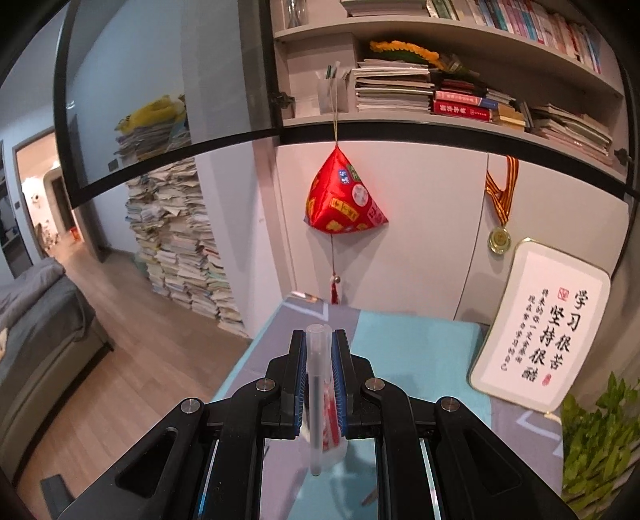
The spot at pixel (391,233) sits 59 cm from the camera.
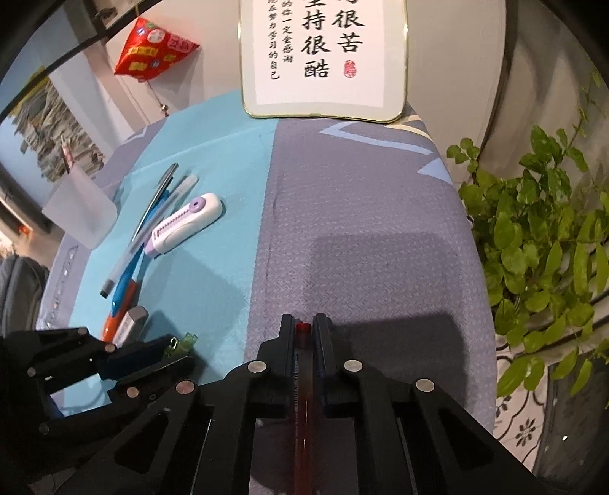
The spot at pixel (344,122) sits 21 cm from the camera.
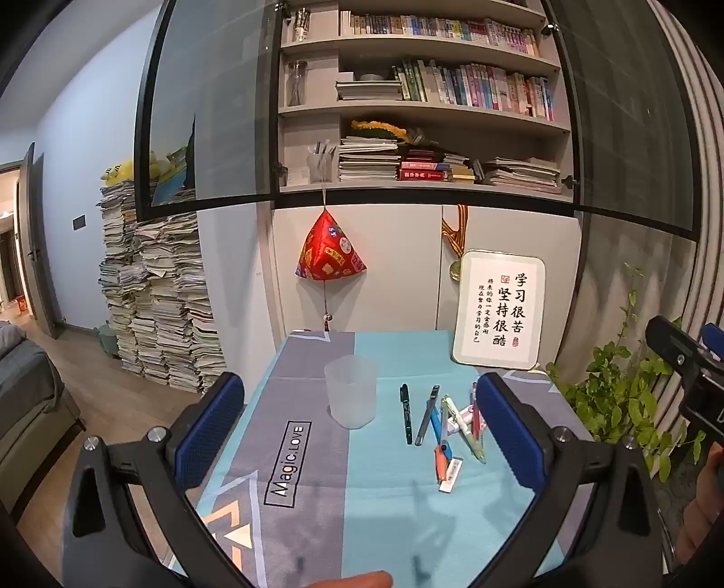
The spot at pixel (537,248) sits 78 cm from the camera.
